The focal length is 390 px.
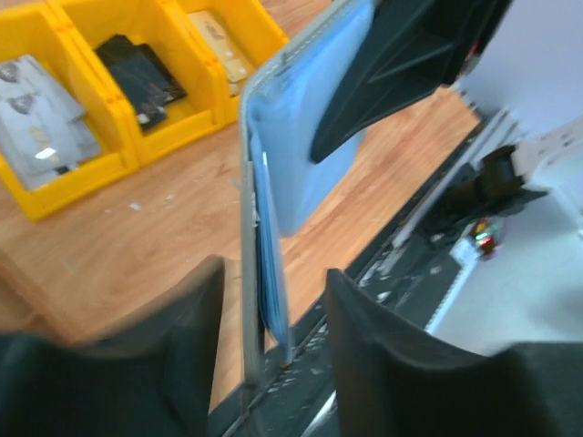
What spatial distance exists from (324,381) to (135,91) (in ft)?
1.350

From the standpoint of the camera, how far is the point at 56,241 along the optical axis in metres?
0.389

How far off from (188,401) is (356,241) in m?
0.493

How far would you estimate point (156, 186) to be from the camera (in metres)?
0.452

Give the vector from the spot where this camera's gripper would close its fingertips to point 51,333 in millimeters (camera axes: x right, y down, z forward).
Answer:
(-216, 86, 202)

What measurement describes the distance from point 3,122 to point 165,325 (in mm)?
412

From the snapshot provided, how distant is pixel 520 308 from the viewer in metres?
0.664

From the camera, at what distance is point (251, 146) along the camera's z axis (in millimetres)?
121

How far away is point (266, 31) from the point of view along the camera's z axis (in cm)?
51.4

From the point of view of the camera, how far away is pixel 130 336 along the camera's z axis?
7.7cm

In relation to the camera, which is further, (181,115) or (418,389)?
(181,115)

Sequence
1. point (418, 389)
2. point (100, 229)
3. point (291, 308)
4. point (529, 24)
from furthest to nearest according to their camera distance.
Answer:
point (529, 24) > point (291, 308) > point (100, 229) > point (418, 389)

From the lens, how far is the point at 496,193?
1.816ft

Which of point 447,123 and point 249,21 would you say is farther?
point 447,123

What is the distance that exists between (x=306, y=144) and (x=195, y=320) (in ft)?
0.283

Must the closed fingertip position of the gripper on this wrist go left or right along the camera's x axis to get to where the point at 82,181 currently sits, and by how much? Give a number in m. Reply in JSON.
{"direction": "left", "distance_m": 0.202}

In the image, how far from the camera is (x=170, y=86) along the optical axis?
484 millimetres

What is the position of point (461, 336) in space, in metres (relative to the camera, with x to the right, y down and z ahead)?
(0.252, 0.175, 0.587)

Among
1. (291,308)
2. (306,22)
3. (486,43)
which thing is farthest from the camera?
(306,22)

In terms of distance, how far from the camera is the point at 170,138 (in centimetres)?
43.5

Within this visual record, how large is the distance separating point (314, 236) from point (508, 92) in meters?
0.575

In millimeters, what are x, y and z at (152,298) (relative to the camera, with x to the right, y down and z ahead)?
(-148, 85, 413)

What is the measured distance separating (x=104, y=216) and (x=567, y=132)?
1.792 ft

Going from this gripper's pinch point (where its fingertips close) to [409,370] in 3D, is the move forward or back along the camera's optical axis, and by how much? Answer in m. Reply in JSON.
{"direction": "back", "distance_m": 0.099}

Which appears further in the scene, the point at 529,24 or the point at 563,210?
the point at 563,210

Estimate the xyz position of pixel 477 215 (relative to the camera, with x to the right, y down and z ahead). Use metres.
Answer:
(0.289, -0.005, 0.618)

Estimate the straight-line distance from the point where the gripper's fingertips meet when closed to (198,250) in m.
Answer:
0.319
